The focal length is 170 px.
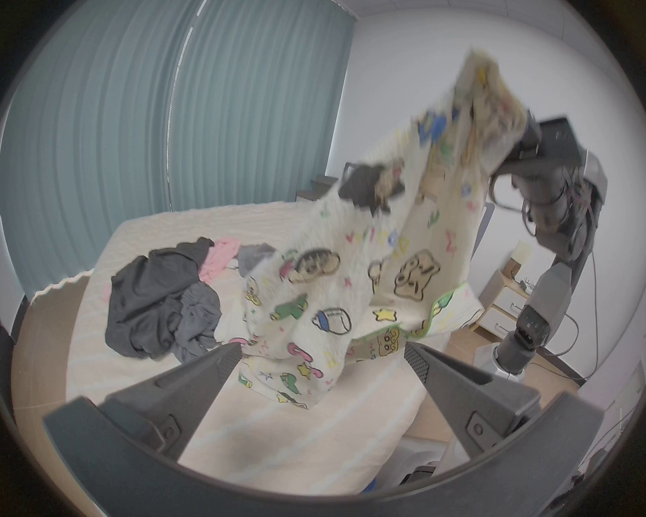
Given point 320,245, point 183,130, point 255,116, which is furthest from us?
point 255,116

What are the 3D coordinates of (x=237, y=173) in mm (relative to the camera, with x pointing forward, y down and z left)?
(1338, -745, 739)

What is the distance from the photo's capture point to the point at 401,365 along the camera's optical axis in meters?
0.344

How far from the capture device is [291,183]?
180.7cm

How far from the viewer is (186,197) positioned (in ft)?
3.666

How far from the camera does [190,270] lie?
0.389 meters

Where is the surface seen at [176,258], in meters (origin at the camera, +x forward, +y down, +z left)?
(0.382, -0.001, 0.387)

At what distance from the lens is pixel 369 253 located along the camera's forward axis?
124mm

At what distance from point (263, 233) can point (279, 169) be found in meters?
1.109

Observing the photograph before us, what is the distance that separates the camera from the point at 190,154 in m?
0.986

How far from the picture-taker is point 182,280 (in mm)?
353

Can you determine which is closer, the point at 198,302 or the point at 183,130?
the point at 198,302

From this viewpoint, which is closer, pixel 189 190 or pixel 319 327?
pixel 319 327

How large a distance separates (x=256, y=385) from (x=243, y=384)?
0.98 inches

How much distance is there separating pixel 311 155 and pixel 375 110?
84.7 centimetres

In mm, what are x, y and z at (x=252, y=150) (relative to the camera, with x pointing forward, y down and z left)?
(1329, -954, 609)

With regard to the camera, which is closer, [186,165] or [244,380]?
[244,380]

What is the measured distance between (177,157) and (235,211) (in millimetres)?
654

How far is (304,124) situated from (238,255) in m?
1.682

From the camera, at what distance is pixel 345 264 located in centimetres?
13.6

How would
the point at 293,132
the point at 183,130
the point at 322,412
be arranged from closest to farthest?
the point at 322,412
the point at 183,130
the point at 293,132

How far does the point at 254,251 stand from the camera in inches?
21.14

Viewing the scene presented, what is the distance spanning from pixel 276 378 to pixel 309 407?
0.080 meters
